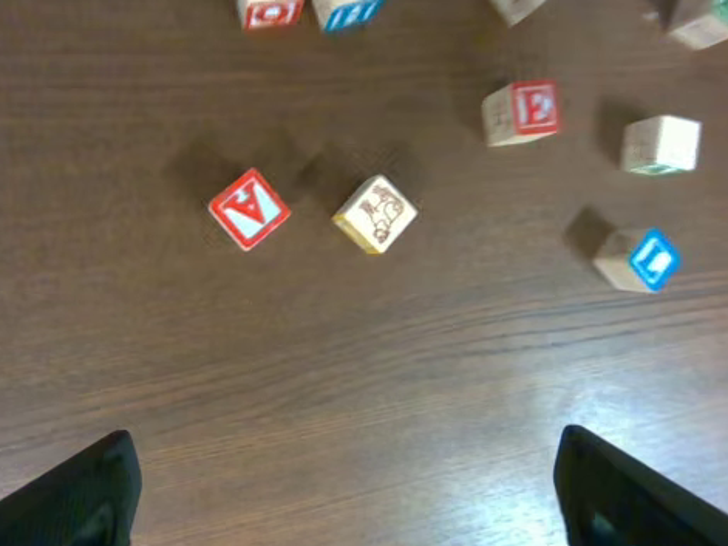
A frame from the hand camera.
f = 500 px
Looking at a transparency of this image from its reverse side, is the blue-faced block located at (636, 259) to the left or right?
left
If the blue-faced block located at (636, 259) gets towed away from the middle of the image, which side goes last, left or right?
left
